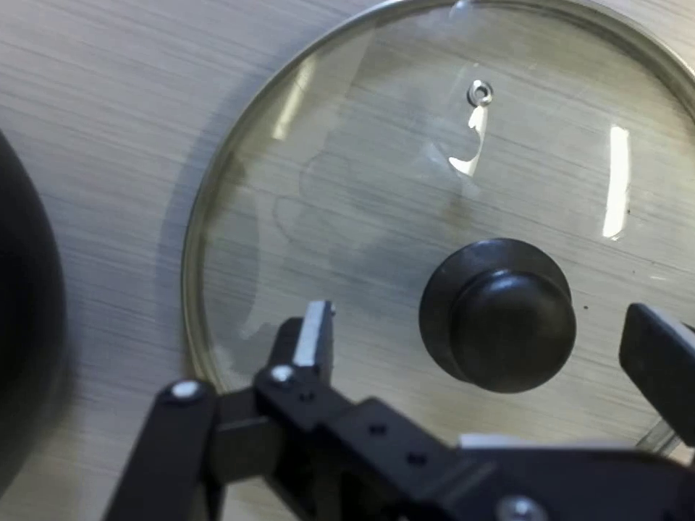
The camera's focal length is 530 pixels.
Could you estimate how far the point at (470, 351) is from the camera?
Close to 0.215m.
Nearer to camera: the point at (409, 386), or the point at (408, 474)?
Should be the point at (408, 474).
What's the distance from my viewpoint to the point at (523, 263)?
Looks like 0.220m.
Compare the point at (175, 421) with the point at (664, 254): which one is closer to the camera?
The point at (175, 421) is nearer the lens.
Are the camera and the point at (652, 158) separated by more than 0.5m? Answer yes or no.
no
Could you tell me how far apart the point at (175, 421) and the point at (652, 158) really are?
It comes to 0.226m.
